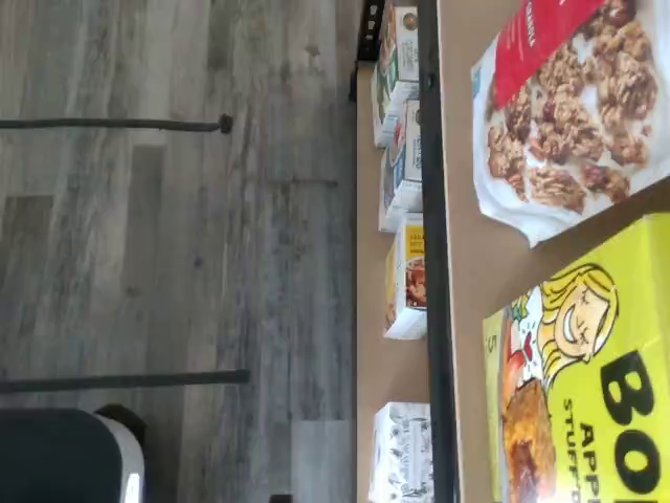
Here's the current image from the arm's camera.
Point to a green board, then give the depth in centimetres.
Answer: This image doesn't seem to have a green board in it.
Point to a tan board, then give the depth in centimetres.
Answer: (461, 262), 34.8cm
